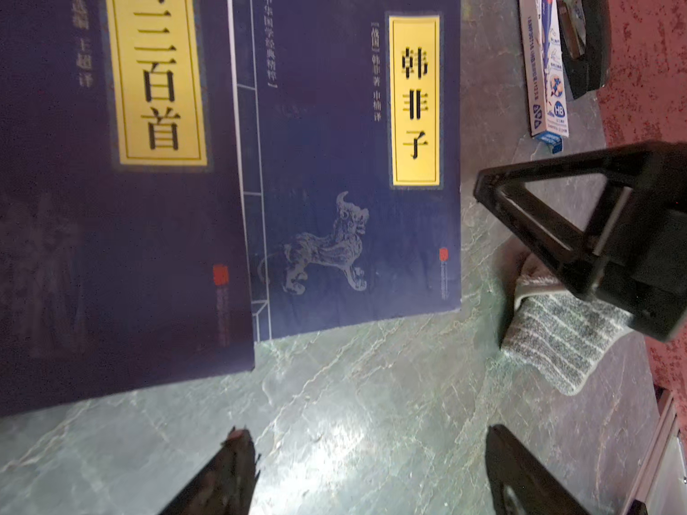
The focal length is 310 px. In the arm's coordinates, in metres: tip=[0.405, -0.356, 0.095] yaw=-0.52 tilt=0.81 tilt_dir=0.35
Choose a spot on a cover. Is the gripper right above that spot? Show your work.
Cover: pixel (95, 293)
Where the gripper would land: (287, 387)
Error right in the image ≈ -0.077 m
Error up in the image ≈ 0.044 m
Image right, in the arm's axes = (cos(yaw), sin(yaw)) = (cos(-0.52), sin(-0.52)) = (0.868, -0.497)
Image up, in the arm's axes = (-sin(yaw), cos(yaw)) = (0.497, 0.868)
Move = error right × image right + error up × image up = -0.077 × (0.868, -0.497) + 0.044 × (0.497, 0.868) = (-0.045, 0.076) m
Goal = tip + move = (0.405, -0.356) + (-0.045, 0.076) = (0.360, -0.280) m
Length of the move = √((-0.045)² + 0.076²) = 0.088 m
Lined up (within 0.02 m)? 0.088 ≥ 0.02, so no
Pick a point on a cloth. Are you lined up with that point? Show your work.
Cloth: pixel (563, 331)
Where the gripper would land: (287, 387)
Error right in the image ≈ 0.222 m
Error up in the image ≈ 0.021 m
Image right, in the arm's axes = (cos(yaw), sin(yaw)) = (cos(-0.52), sin(-0.52)) = (0.868, -0.497)
Image up, in the arm's axes = (-sin(yaw), cos(yaw)) = (0.497, 0.868)
Move = error right × image right + error up × image up = 0.222 × (0.868, -0.497) + 0.021 × (0.497, 0.868) = (0.203, -0.092) m
Goal = tip + move = (0.405, -0.356) + (0.203, -0.092) = (0.608, -0.448) m
Length of the move = √(0.203² + (-0.092)²) = 0.223 m
Lined up (within 0.02 m)? 0.223 ≥ 0.02, so no
